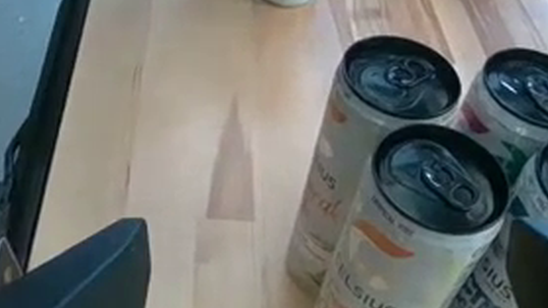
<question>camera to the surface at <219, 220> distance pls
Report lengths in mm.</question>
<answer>Roughly 407 mm</answer>
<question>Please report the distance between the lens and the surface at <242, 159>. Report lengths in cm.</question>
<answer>Roughly 44.4 cm</answer>
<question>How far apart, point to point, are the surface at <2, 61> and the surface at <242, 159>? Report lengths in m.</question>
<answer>Roughly 1.430 m</answer>
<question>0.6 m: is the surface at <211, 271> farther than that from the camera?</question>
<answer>No</answer>
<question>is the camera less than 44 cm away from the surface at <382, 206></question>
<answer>Yes</answer>
